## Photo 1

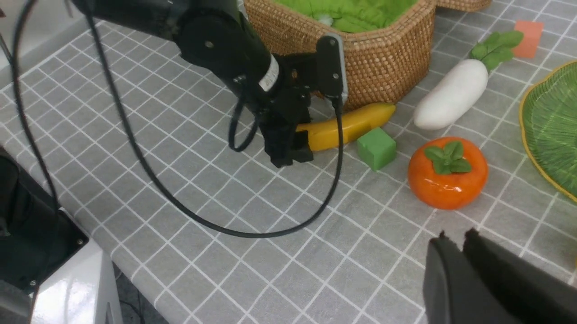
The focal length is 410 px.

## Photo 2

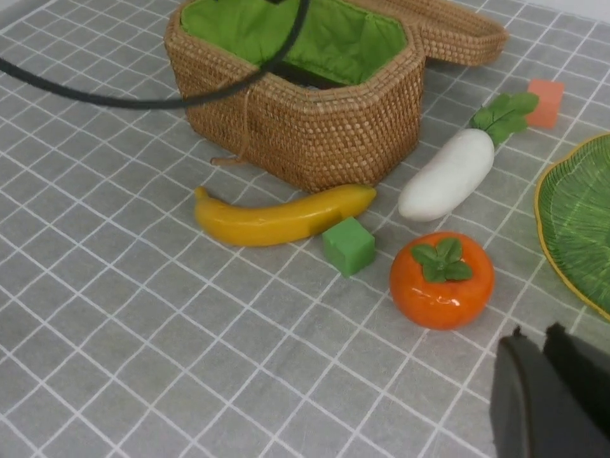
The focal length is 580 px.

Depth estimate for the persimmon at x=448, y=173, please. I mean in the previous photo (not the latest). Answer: The camera sees the persimmon at x=448, y=173 at a depth of 44.5 centimetres.
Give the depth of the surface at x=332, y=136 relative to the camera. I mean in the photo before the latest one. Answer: The distance between the camera and the surface at x=332, y=136 comes out to 54.3 centimetres.
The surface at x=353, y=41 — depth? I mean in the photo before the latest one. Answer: The distance between the lens and the surface at x=353, y=41 is 49.4 centimetres.
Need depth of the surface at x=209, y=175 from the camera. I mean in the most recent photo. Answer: Relative to the camera, the surface at x=209, y=175 sits at a depth of 64.2 centimetres.
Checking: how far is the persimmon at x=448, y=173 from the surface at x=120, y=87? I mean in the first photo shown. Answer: From the persimmon at x=448, y=173 to the surface at x=120, y=87 it is 57.7 centimetres.
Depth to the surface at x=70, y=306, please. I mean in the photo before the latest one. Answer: The distance from the camera to the surface at x=70, y=306 is 50.3 centimetres.
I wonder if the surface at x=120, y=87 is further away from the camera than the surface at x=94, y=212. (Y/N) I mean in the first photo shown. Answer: Y
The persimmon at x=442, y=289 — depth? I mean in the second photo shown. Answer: The distance between the lens and the persimmon at x=442, y=289 is 45.2 centimetres.
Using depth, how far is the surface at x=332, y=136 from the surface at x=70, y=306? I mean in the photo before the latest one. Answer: In the real scene, the surface at x=332, y=136 and the surface at x=70, y=306 are separated by 39.0 centimetres, point to point.
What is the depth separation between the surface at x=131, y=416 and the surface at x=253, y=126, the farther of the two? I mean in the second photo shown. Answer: Depth-wise, the surface at x=253, y=126 exceeds the surface at x=131, y=416 by 11.5 centimetres.
